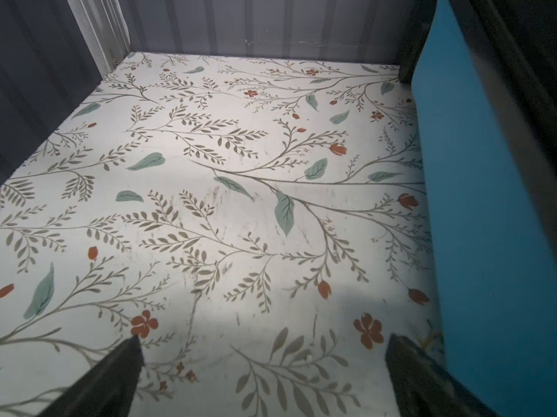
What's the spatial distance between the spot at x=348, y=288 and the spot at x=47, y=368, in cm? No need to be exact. 17
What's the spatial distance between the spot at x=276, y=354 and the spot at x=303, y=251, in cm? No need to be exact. 6
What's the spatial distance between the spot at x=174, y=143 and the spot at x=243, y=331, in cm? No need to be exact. 18
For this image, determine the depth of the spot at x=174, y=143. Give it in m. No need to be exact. 0.24
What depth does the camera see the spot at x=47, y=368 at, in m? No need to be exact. 0.13
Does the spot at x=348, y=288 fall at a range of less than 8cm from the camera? No
